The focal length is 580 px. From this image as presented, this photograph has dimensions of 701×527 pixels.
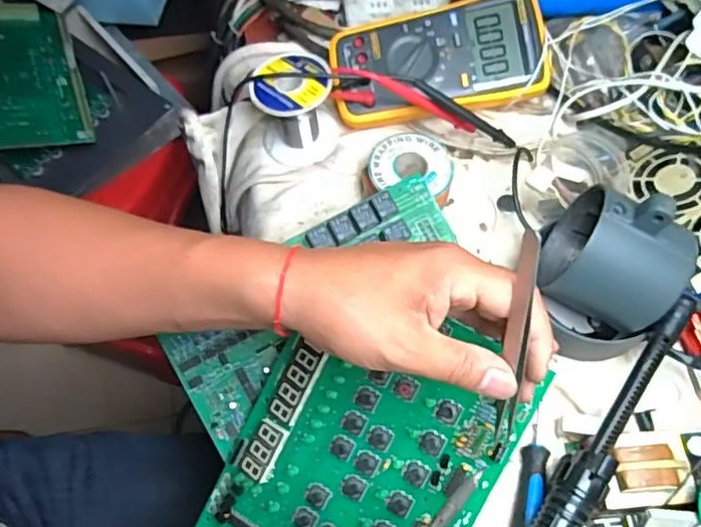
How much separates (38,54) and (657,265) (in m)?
0.68

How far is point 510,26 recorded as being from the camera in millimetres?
517

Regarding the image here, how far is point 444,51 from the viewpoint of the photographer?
0.51m

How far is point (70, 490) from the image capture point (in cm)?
48.5

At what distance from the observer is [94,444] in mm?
532

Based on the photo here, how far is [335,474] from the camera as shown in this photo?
36.3cm

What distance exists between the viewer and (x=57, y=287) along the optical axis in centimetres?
32.1

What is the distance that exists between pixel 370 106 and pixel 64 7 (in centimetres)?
49.2

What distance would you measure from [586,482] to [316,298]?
212 millimetres

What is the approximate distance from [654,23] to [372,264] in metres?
0.44

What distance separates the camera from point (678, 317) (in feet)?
1.30

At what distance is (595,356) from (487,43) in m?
0.27

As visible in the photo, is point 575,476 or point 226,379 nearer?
point 575,476

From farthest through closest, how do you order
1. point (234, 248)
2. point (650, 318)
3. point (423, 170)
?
point (423, 170) → point (650, 318) → point (234, 248)

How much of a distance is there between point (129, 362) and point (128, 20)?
0.62m

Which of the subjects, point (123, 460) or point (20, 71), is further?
point (20, 71)

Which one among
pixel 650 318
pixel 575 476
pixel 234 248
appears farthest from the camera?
pixel 650 318

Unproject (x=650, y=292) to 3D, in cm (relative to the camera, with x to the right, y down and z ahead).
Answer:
(19.5, 2.1, 38.6)

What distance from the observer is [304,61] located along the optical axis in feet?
1.59

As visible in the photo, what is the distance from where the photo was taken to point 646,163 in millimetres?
485

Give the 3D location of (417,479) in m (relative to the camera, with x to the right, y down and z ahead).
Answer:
(0.041, 0.134, 0.347)

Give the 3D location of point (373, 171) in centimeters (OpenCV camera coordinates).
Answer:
(1.7, -7.1, 47.8)

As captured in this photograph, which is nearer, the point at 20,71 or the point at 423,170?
the point at 423,170
